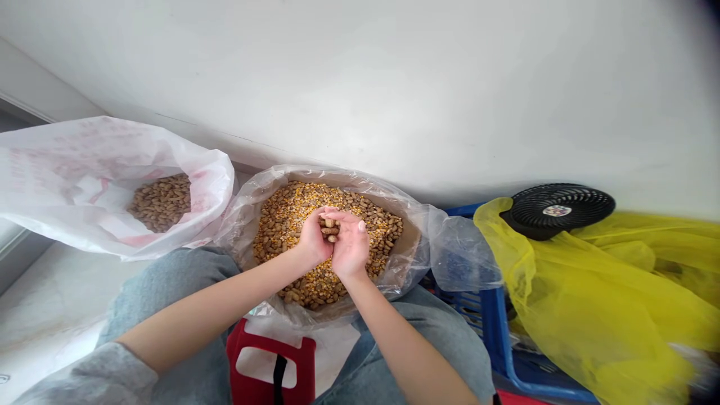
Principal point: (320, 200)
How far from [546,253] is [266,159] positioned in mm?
762

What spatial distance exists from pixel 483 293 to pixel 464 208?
27.9 centimetres

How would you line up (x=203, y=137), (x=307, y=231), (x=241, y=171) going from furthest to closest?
(x=241, y=171), (x=203, y=137), (x=307, y=231)

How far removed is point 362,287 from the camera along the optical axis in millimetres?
225

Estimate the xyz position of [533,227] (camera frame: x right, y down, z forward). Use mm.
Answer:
(494, 83, 411)

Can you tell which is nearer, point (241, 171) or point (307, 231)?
point (307, 231)

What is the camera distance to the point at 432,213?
41.9 centimetres

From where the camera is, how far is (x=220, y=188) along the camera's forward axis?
392mm

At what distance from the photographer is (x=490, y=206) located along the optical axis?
40.1 cm

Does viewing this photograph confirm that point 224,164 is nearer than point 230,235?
No

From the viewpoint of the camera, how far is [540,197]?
1.270ft

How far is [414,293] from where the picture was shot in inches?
16.62

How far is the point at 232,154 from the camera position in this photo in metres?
0.57

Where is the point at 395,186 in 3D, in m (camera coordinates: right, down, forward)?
(0.209, -0.053, 0.501)

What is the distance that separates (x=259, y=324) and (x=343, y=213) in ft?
2.21

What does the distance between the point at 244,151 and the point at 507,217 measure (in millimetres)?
724

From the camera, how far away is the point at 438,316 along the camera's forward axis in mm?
281

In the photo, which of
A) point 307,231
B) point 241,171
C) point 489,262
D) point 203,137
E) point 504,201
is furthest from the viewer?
point 241,171

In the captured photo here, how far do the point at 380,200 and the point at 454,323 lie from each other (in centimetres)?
38.2

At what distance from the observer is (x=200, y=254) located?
0.26 m

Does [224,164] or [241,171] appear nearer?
[224,164]

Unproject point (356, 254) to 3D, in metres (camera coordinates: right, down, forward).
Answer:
(0.042, 0.084, 0.211)

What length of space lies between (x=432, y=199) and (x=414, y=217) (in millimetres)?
141
